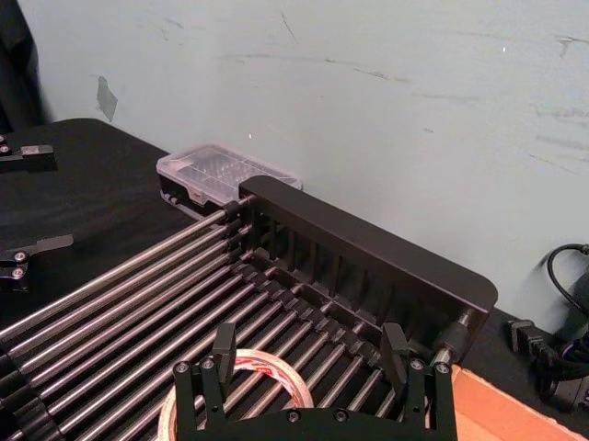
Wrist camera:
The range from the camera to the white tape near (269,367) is 25 centimeters.
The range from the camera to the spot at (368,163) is 35 centimeters.
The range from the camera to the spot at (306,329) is 29 centimeters.
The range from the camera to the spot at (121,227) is 41 centimeters.
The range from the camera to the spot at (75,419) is 22 centimeters.
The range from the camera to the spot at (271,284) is 32 centimeters.
